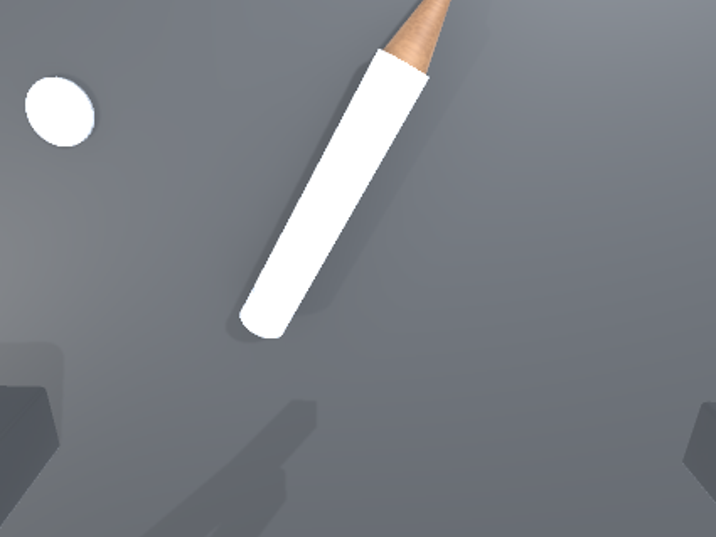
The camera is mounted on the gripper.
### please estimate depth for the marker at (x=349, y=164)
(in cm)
16.1

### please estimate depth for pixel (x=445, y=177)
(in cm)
18.2

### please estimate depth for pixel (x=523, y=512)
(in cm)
24.6

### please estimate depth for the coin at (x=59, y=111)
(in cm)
16.9

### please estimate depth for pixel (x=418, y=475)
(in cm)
23.7

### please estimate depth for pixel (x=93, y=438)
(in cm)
22.9

